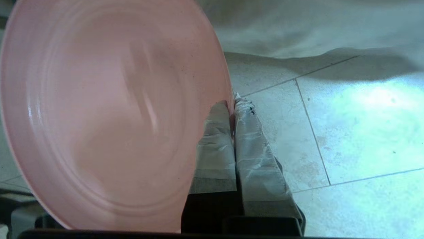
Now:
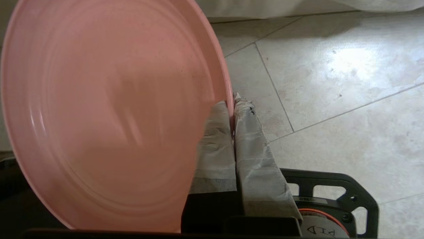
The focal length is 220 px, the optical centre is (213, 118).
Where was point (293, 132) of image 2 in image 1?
[329, 185]
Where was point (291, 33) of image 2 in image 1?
[342, 73]
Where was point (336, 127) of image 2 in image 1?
[384, 187]
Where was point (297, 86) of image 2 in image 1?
[341, 134]
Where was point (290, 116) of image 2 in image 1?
[328, 167]
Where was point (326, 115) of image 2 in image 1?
[372, 172]
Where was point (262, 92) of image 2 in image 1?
[298, 136]
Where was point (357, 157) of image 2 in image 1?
[406, 225]
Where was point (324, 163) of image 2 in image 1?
[363, 225]
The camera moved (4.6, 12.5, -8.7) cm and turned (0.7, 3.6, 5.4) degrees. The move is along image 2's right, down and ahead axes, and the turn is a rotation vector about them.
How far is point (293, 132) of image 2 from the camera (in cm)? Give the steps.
In image 1: (329, 185)
Lens distortion: small
With the camera's turn undone = (329, 185) rotated by (-0.7, -3.6, -5.4) degrees = (318, 176)
Shift in y = 176 − 132 = 44 px
Pixels from centre = 176 − 118 = 58 px
Depth = (focal length × move down − pixels from centre × move ahead) ÷ shift = (220 × 12.5 − 58 × (-8.7)) ÷ 44 = (2750 − (-504.6)) ÷ 44 = 3254.6 ÷ 44 = 74.0 cm
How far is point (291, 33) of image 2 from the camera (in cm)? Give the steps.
In image 1: (342, 73)
Lens distortion: small
With the camera's turn undone = (342, 73) rotated by (-0.7, -3.6, -5.4) degrees = (319, 66)
Shift in y = 66 − 33 = 33 px
Pixels from centre = 66 − 118 = -52 px
Depth = (focal length × move down − pixels from centre × move ahead) ÷ shift = (220 × 12.5 − (-52) × (-8.7)) ÷ 33 = (2750 − 452.4) ÷ 33 = 2297.6 ÷ 33 = 69.6 cm
